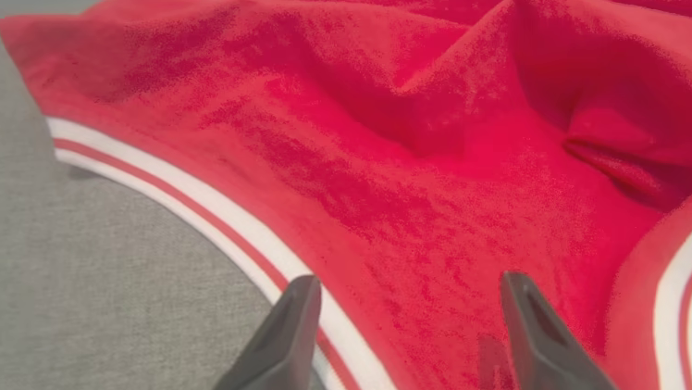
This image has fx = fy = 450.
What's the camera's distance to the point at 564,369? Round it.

around 3 in

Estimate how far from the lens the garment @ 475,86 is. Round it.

around 6 in

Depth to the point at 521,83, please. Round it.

around 6 in

